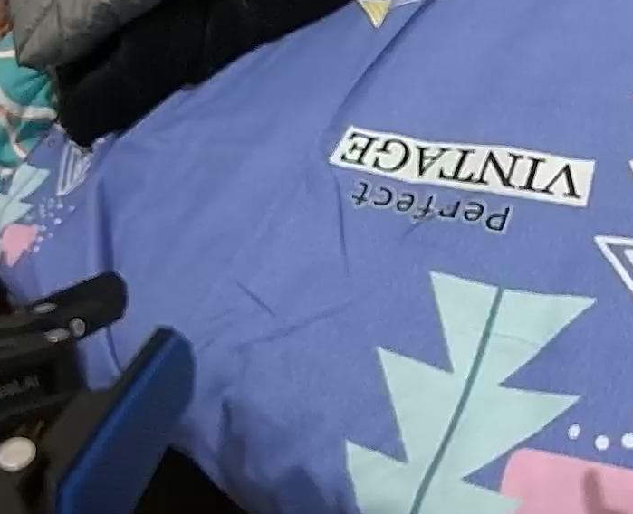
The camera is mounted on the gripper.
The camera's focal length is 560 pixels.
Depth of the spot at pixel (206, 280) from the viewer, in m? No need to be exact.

0.35 m

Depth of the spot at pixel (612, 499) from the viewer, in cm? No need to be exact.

19 cm

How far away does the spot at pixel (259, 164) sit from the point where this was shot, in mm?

406 mm

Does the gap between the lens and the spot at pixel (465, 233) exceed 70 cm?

No

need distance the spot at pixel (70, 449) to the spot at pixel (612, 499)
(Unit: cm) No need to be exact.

20 cm

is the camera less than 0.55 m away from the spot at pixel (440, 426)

Yes

